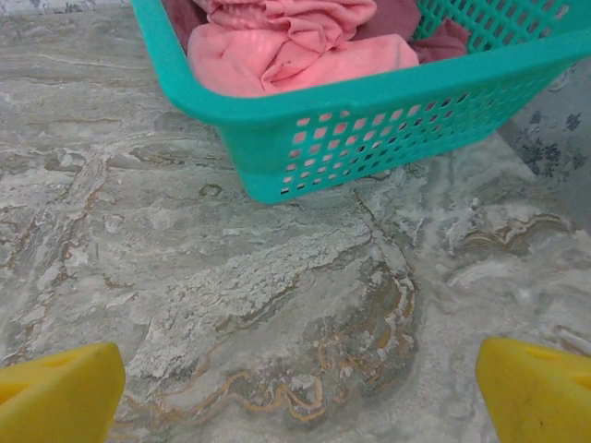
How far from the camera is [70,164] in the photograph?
245mm

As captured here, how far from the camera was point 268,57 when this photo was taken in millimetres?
252

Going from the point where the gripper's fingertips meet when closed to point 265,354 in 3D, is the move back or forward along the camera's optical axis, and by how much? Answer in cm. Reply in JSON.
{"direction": "forward", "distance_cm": 8.7}

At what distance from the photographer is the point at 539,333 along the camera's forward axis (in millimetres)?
195

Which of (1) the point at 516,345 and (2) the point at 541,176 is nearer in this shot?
(1) the point at 516,345

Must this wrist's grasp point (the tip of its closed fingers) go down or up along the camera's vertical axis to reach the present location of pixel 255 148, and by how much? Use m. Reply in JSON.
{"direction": "up", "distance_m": 0.069}

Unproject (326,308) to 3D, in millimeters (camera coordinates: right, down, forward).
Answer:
(16, 47, 196)

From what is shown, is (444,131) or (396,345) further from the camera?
(444,131)

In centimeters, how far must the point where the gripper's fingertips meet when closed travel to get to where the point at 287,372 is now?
9.2

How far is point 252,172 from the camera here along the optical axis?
0.613ft

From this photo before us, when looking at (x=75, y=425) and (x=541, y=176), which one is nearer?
(x=75, y=425)

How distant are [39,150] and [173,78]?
0.178 meters

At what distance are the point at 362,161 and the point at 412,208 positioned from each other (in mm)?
50

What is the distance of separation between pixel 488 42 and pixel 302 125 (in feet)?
0.668

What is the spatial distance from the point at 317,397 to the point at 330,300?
0.050 meters

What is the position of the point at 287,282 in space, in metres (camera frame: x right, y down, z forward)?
(-0.005, 0.034, 0.204)

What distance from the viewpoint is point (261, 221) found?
0.743 ft

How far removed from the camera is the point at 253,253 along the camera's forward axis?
0.701 feet

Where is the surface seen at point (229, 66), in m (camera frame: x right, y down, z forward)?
(-0.044, -0.101, 0.233)

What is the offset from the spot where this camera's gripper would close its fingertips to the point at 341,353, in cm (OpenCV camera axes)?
(2.2, 3.1, 9.0)

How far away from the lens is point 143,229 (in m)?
0.219

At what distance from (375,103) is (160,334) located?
150 mm

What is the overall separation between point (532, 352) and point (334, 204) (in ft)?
0.543

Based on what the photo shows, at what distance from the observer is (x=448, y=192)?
0.249m

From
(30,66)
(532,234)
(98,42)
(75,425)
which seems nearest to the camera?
(75,425)

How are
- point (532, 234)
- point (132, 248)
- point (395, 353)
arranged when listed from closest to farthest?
point (395, 353) < point (132, 248) < point (532, 234)

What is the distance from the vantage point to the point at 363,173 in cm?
24.1
